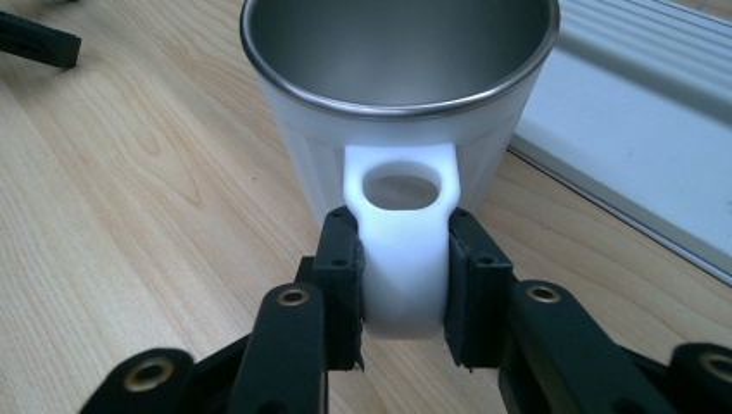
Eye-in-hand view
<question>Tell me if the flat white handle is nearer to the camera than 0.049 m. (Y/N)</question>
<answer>N.</answer>
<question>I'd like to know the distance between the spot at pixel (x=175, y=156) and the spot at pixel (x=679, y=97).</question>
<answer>Roughly 0.270 m in a straight line.</answer>
